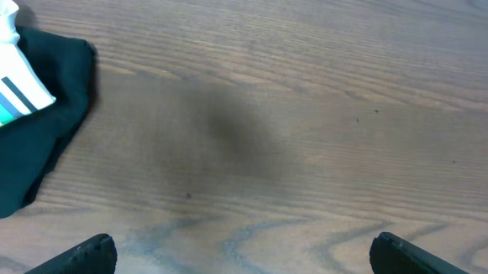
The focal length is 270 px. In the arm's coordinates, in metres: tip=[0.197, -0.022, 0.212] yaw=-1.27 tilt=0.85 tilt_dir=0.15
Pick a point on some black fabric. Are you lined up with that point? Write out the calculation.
Black fabric: at (18, 151)
Spot straight below the gripper: (209, 254)
Gap right in the picture ≈ -0.197 m
Gap up in the picture ≈ 0.095 m
Picture right, in the arm's axes = (cos(yaw), sin(yaw)) = (cos(-1.27), sin(-1.27)) = (0.296, -0.955)
Picture up, in the arm's axes = (-sin(yaw), cos(yaw)) = (0.955, 0.296)
Move = gap right × picture right + gap up × picture up = -0.197 × (0.296, -0.955) + 0.095 × (0.955, 0.296) = (0.032, 0.216) m
Goal = tip + move = (0.197, -0.022) + (0.032, 0.216) = (0.229, 0.194) m
Distance to move = √(0.032² + 0.216²) = 0.218 m
Lined up (within 0.02 m)? 0.218 ≥ 0.02, so no
